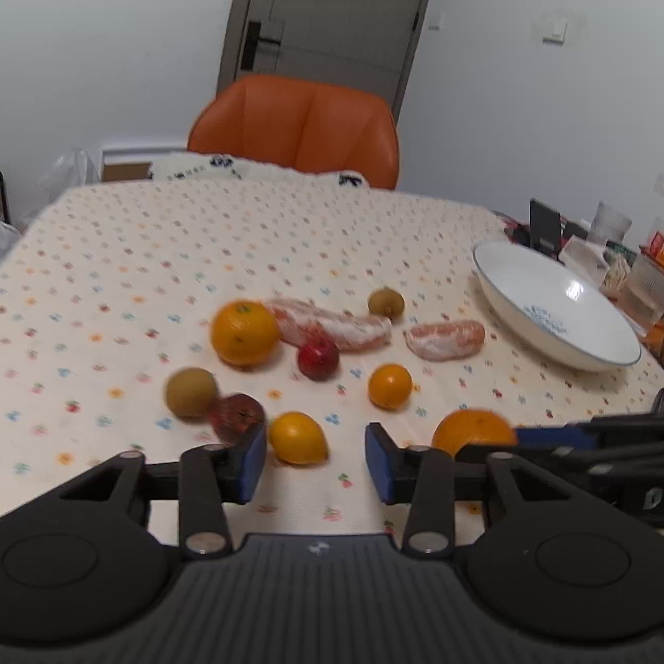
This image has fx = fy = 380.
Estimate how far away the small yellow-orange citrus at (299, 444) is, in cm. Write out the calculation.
Real size ≈ 2.6 cm
Opposite edges: (299, 411), (299, 466)
Size in the image = 466 - 411 = 55 px
Distance from the camera = focal length × real size / size in the image = 380 × 2.6 / 55 = 18.0 cm
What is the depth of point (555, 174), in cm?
91.7
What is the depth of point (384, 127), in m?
0.723
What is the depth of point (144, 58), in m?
1.112
